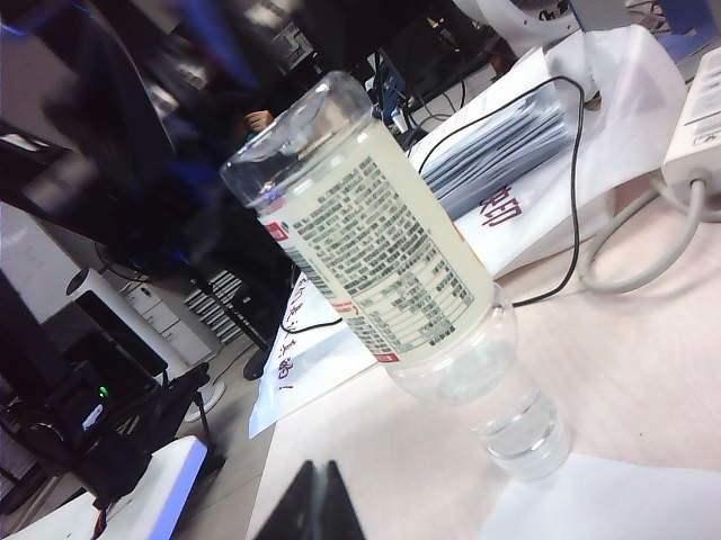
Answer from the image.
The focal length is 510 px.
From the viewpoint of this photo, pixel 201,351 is 3490 millimetres away.
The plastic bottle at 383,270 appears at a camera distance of 176 millimetres.
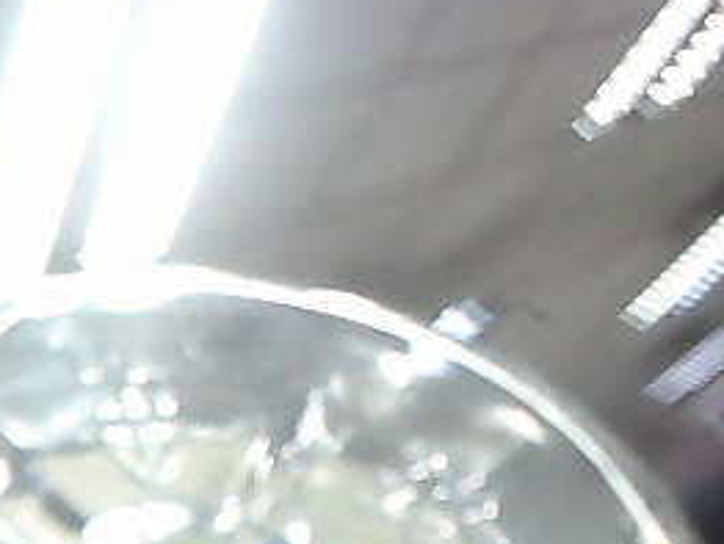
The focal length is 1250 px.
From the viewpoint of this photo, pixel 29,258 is 2527 millimetres away.
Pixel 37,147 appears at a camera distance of 2299 millimetres.
